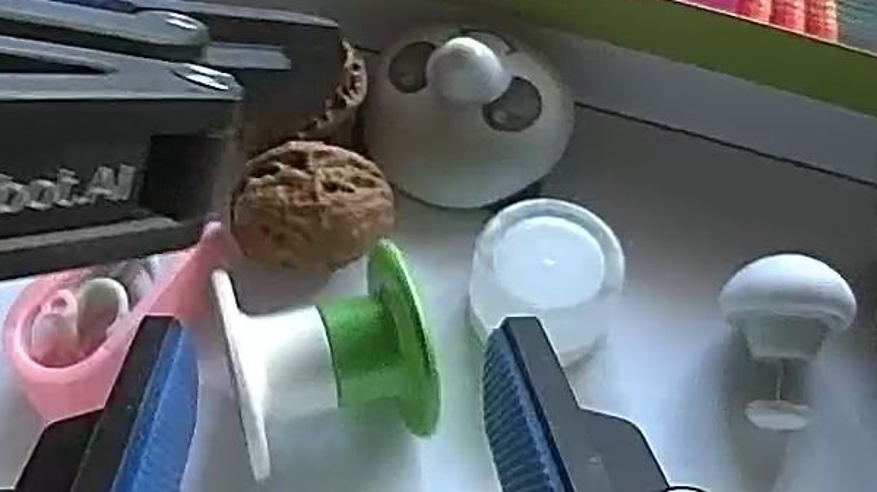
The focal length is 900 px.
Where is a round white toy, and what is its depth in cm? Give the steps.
Position in the image: (471, 116)
Endpoints: (367, 102), (569, 136)
Size in pixels = sqrt((569 - 367)^2 + (136 - 102)^2) = 205 px
True size: about 4.2 cm
Distance = focal length * true size / size in pixels = 900 * 4.2 / 205 = 18.4 cm
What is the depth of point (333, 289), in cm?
16.9
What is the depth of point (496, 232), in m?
0.156
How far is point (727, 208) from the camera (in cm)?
17.8
